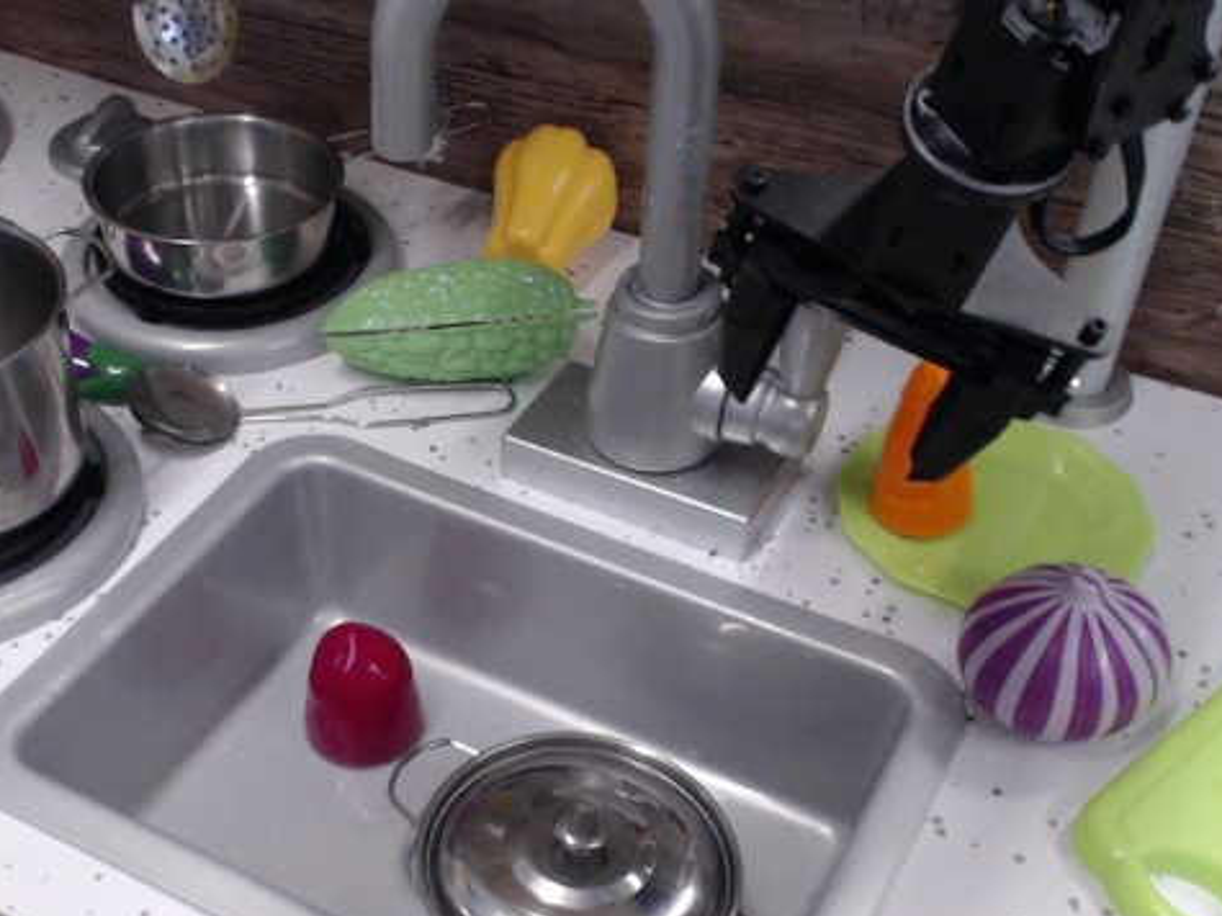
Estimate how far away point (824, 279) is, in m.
0.409
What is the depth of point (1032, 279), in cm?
39.3
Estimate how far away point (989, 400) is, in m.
0.400
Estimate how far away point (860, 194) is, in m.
0.400
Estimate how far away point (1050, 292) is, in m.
0.391
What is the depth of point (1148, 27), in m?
0.305
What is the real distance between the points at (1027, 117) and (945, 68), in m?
0.025
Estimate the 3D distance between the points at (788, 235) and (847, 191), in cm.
1.8
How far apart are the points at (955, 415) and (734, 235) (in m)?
0.075
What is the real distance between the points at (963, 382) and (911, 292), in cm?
3.2
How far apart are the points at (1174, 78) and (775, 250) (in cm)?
10.5
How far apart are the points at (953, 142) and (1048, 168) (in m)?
0.022
